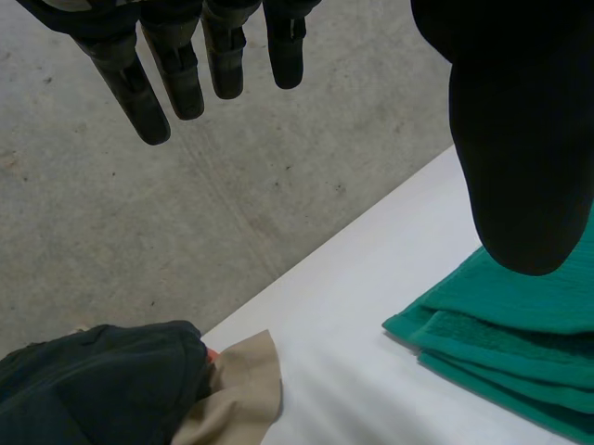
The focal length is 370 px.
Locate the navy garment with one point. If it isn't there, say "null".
[94, 380]
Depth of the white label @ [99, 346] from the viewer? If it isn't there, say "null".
null
